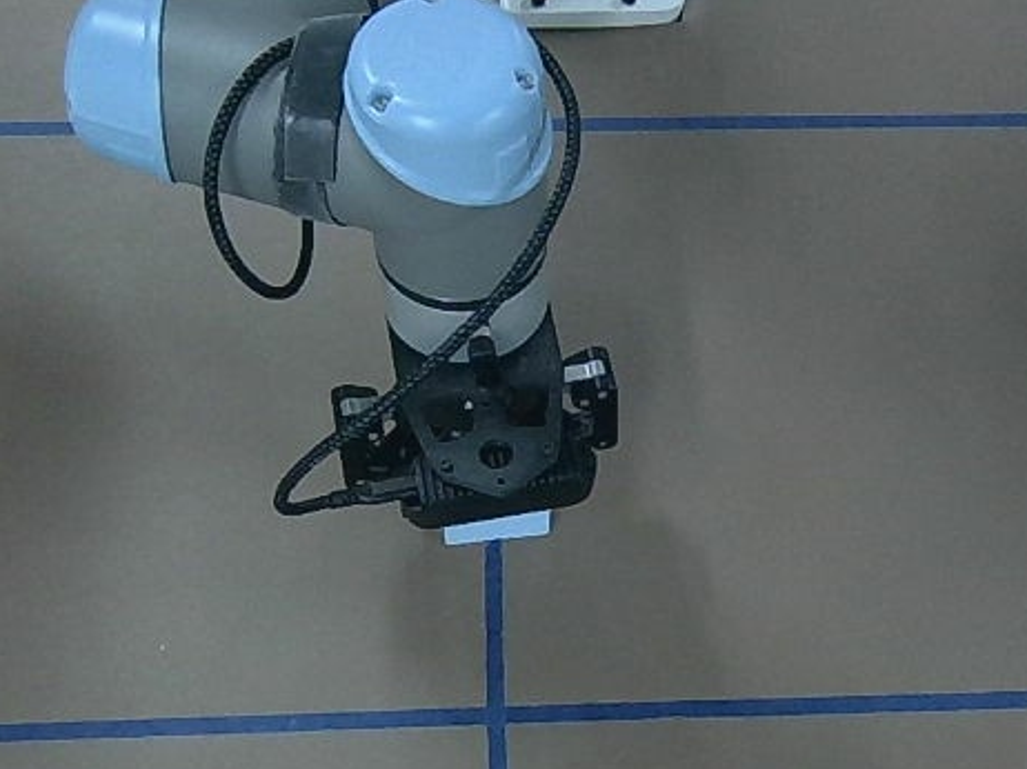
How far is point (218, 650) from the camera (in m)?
0.84
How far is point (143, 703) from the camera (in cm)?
82.9
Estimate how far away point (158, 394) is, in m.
0.91
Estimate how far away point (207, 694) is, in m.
0.83
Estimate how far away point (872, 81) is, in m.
1.03
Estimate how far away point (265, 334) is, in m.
0.93
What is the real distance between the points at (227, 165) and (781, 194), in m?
0.47
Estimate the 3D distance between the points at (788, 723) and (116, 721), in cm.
36.2
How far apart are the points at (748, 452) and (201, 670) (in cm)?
33.6
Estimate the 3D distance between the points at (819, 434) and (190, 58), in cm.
45.2
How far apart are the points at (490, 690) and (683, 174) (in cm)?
37.1
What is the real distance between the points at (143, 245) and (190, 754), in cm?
32.9
